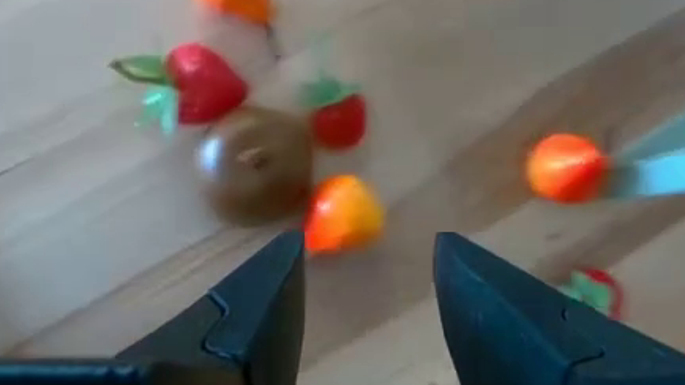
Input: What does the brown fruit at (256, 152) measure across? I need it in centimeters. A rough figure will do.
Output: 4
Input: Give me the depth of the strawberry at (196, 92). I need it in centimeters. A rough figure will do.
Output: 20
Input: Depth reading at the brown fruit at (256, 152)? I need it in centimeters. A rough figure will do.
Output: 19
